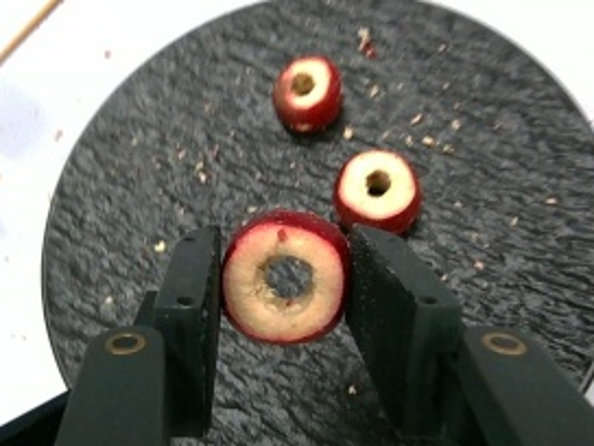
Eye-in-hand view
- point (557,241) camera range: 16.2 cm
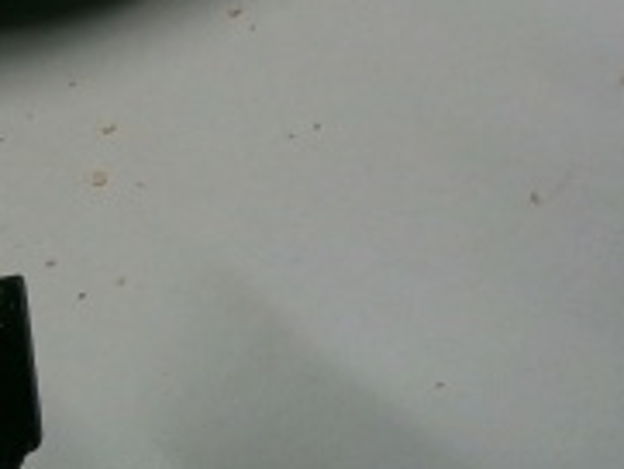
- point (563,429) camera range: 10.5 cm
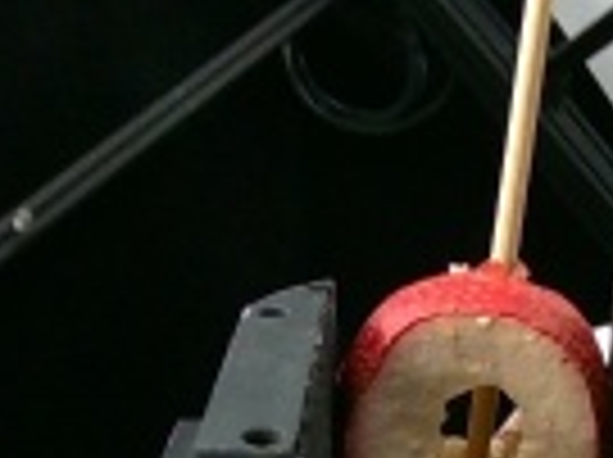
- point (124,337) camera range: 142.1 cm
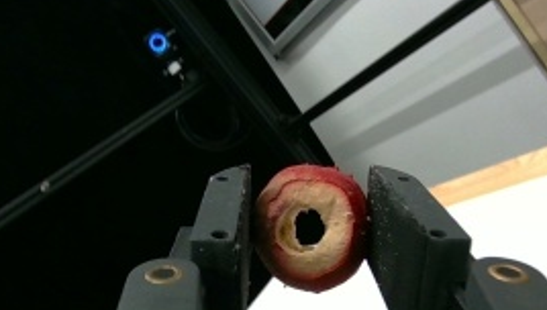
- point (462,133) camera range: 158.0 cm
